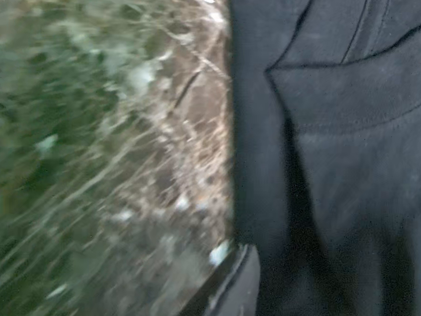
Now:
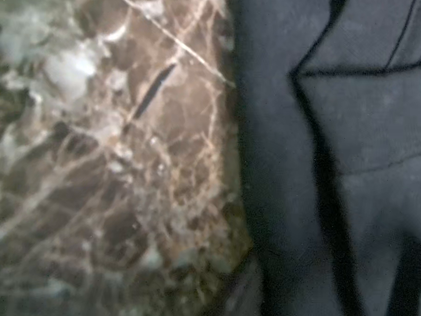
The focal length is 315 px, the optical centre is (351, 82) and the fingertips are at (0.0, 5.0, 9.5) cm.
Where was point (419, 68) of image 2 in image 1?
[364, 61]
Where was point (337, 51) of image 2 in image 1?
[300, 54]
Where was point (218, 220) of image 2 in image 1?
[226, 178]
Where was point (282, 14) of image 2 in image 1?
[259, 33]
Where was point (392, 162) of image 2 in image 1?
[345, 130]
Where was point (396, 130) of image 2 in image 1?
[347, 106]
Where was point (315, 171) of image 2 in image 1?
[286, 137]
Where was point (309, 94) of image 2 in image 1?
[275, 81]
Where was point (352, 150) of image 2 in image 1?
[307, 117]
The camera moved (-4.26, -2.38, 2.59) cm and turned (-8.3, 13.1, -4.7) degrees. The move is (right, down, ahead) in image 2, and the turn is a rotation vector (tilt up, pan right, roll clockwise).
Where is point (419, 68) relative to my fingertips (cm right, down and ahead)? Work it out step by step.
Same point in image 1: (364, 61)
Lens distortion: small
With the camera's turn undone = (364, 61) rotated by (8.3, -13.1, 4.7) degrees = (294, 12)
Parallax in x = 294 − 419 = -125 px
Pixels from centre = 294 − 351 = -57 px
Depth = (focal length × move right − pixels from centre × move ahead) / parallax = (315 × (-4.26) − (-57) × 2.59) / (-125) = (-1341.9 − (-147.63)) / (-125) = -1194.27 / (-125) = 9.6 cm
Right of the camera = (x − centre x) × depth / focal length = (419 − 351) × 9.6 / 315 = 2.1 cm
Down from the camera = (y − centre y) × depth / focal length = (68 − 82) × 9.6 / 315 = -0.4 cm
From the fingertips = (right, down, depth) − fingertips = (2.1, -0.4, 9.6) − (0.0, 5.0, 9.5) = (2.1, -5.4, 0.1) cm
Between the fingers? no
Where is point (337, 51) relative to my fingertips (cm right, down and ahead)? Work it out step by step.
Same point in image 1: (300, 54)
Lens distortion: small
With the camera's turn undone = (300, 54) rotated by (8.3, -13.1, 4.7) degrees = (224, -4)
Parallax in x = 224 − 337 = -113 px
Pixels from centre = 224 − 351 = -127 px
Depth = (focal length × move right − pixels from centre × move ahead) / parallax = (315 × (-4.26) − (-127) × 2.59) / (-113) = (-1341.9 − (-328.93)) / (-113) = -1012.97 / (-113) = 9.0 cm
Right of the camera = (x − centre x) × depth / focal length = (337 − 351) × 9.0 / 315 = -0.4 cm
Down from the camera = (y − centre y) × depth / focal length = (51 − 82) × 9.0 / 315 = -0.9 cm
From the fingertips = (right, down, depth) − fingertips = (-0.4, -0.9, 9.0) − (0.0, 5.0, 9.5) = (-0.4, -5.9, -0.5) cm
Between the fingers? no
